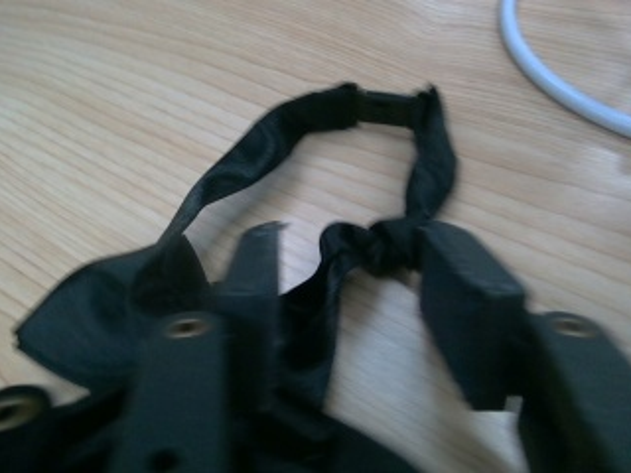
**Question:** Now find how far the table at (336, 196) is from the spot at (373, 276). Answer in millimeters. Reply in plain English.
**Answer:** In the real scene, the spot at (373, 276) and the table at (336, 196) are separated by 37 millimeters, point to point.

**Question:** For this image, determine the depth of the spot at (334, 146). Answer in millimeters. Reply in plain English.
**Answer:** Looking through the camera, the spot at (334, 146) is about 136 millimeters away.

